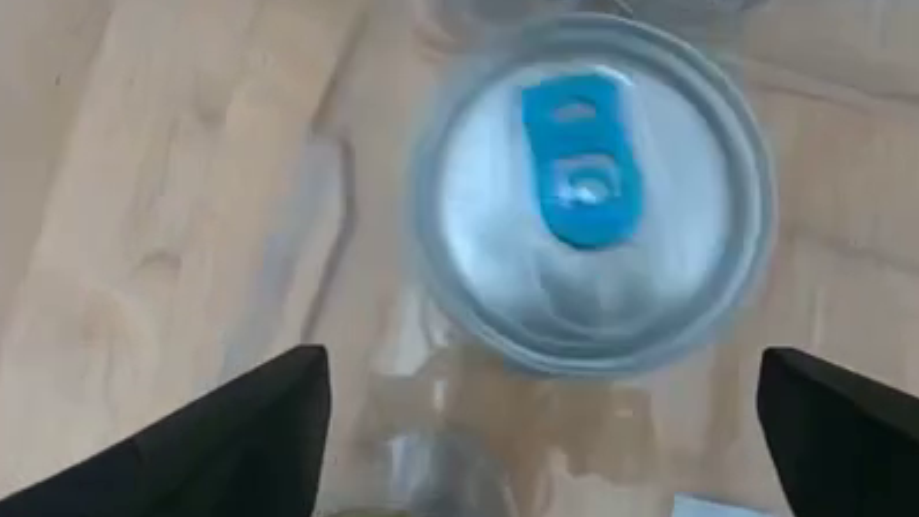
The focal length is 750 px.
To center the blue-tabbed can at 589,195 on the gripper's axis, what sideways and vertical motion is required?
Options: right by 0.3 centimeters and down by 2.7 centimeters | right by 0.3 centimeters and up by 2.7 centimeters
right by 0.3 centimeters and up by 2.7 centimeters
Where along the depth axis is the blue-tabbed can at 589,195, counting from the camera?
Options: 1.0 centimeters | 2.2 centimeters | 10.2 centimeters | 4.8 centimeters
10.2 centimeters
